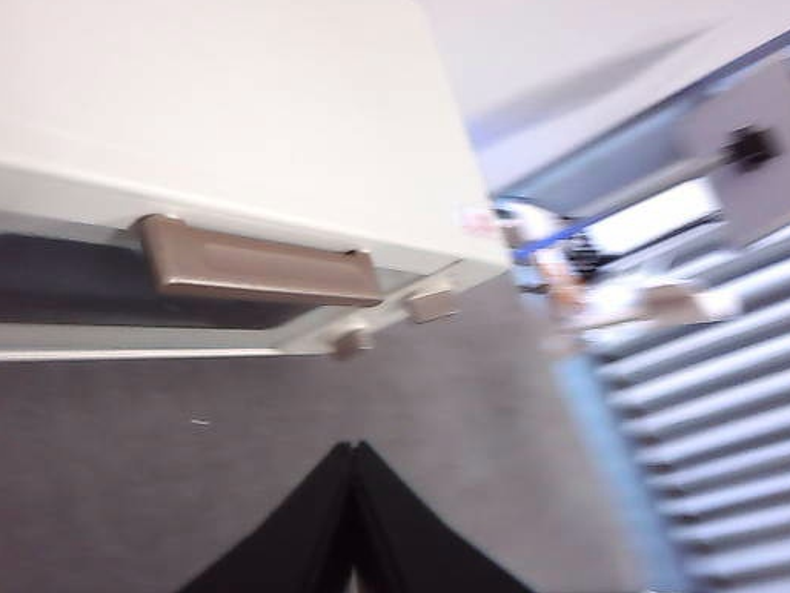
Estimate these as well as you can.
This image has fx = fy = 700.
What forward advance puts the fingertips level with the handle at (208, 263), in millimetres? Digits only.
143
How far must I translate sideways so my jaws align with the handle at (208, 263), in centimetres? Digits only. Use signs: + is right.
-5.4
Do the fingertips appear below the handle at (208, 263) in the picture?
yes
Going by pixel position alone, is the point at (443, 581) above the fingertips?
no
